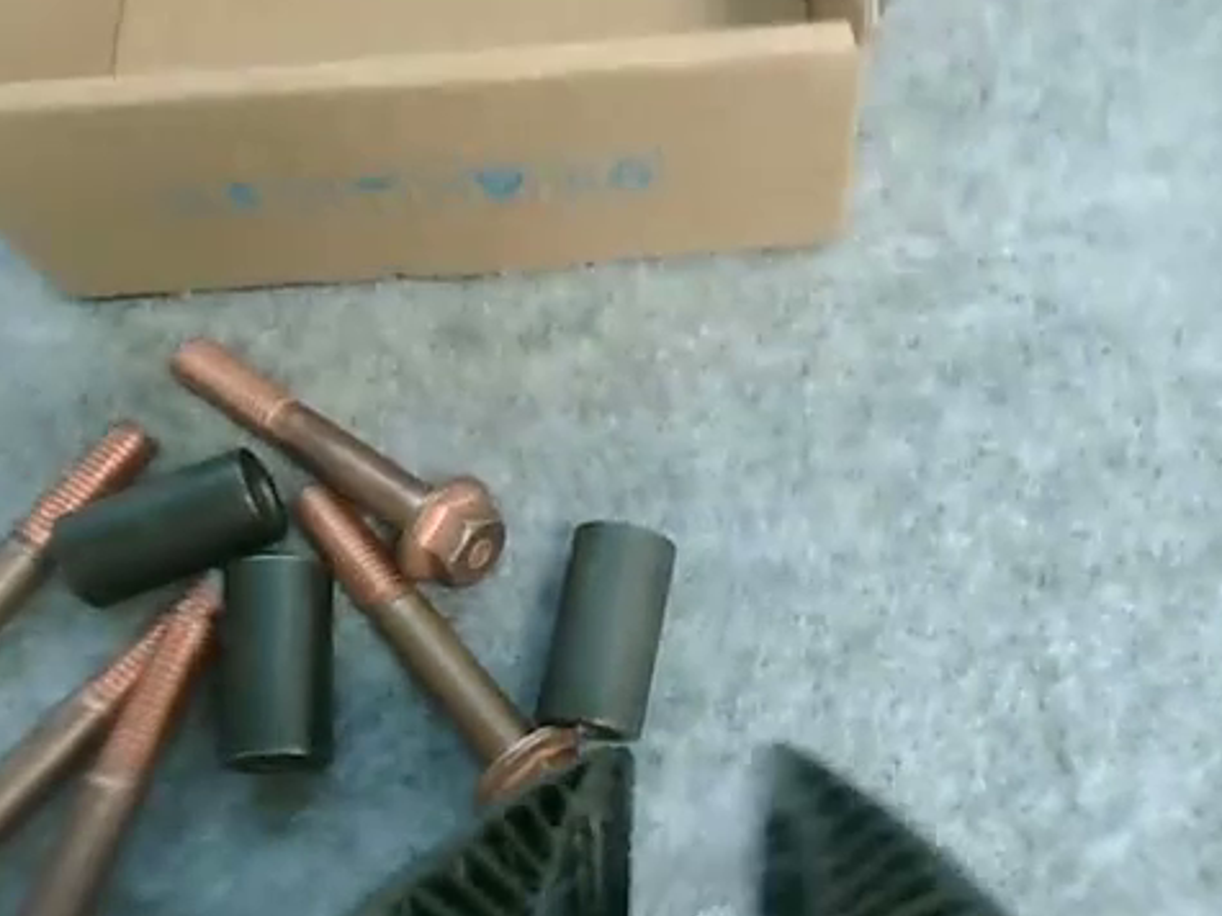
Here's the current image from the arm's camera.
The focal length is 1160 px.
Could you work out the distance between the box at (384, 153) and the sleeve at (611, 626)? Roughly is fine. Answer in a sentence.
The actual distance between the box at (384, 153) and the sleeve at (611, 626) is close to 9 cm.
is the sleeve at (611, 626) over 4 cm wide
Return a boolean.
false
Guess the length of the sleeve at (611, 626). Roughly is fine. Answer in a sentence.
The physical length of the sleeve at (611, 626) comes to roughly 3 cm.
